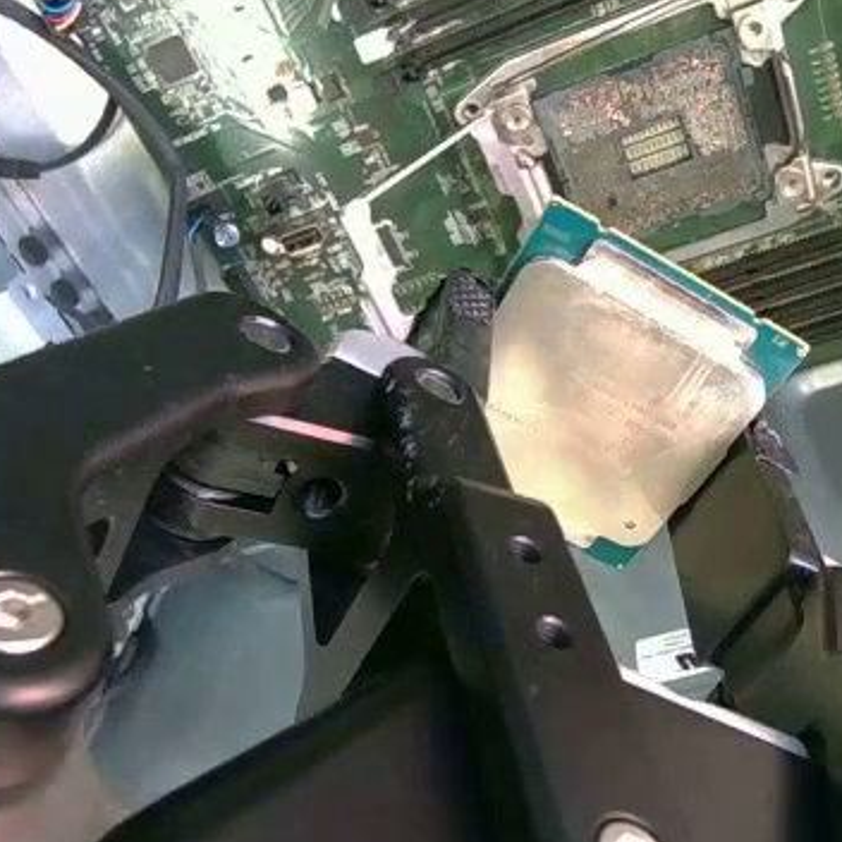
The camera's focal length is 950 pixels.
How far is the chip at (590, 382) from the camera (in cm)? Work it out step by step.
Physical size ≈ 4.1 cm
Edge pixels: (493, 323), (718, 460)
Size in the image = √((718 − 493)² + (460 − 323)²) = 263 px
Distance = focal length × physical size / size in the image = 950 × 4.1 / 263 = 14.8 cm
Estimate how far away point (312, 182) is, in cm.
28.9
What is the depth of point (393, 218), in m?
0.296
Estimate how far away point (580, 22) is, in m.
0.260
